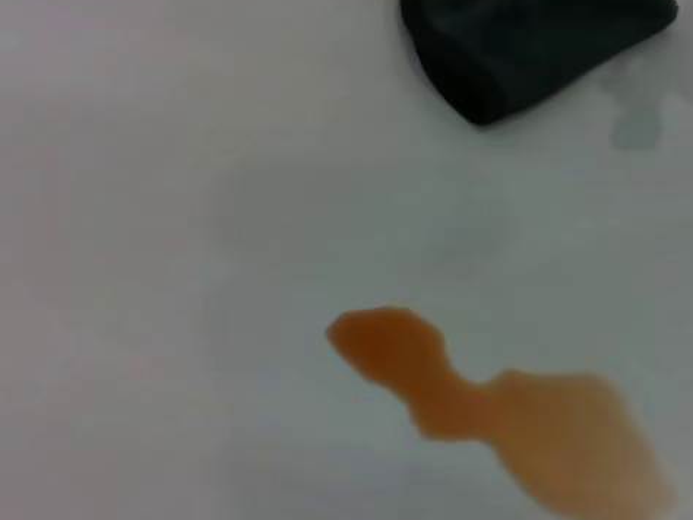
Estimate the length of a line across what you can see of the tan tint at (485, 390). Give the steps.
Actual size ≈ 12.2 cm
Edge pixels: (351, 312), (673, 500)
Apparent size = √((673 - 351)² + (500 - 312)²) = 373 px
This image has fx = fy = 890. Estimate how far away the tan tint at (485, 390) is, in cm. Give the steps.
Distance = focal length × actual size / apparent size = 890 × 12.2 / 373 = 29.1 cm
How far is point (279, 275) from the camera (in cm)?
31.1
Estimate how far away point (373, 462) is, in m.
0.277
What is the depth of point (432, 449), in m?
0.281
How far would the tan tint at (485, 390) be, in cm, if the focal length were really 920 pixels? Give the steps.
Distance = focal length × actual size / apparent size = 920 × 12.2 / 373 = 30.1 cm
